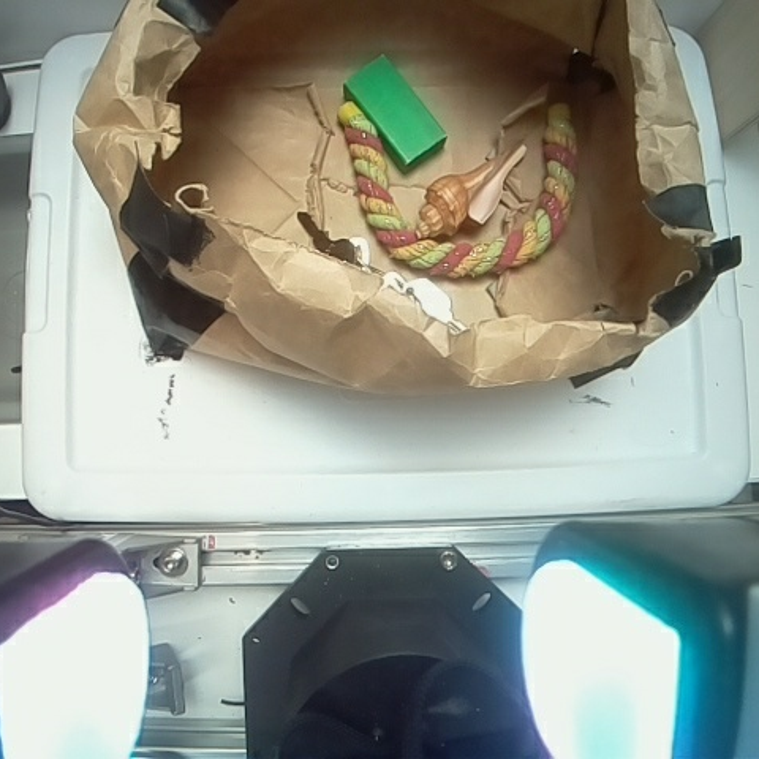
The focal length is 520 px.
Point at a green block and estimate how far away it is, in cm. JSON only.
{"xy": [394, 108], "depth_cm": 29.2}
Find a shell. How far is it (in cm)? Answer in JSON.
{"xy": [465, 196], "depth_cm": 28.4}
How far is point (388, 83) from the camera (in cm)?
29.4
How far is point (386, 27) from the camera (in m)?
0.300
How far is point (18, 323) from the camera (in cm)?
30.7
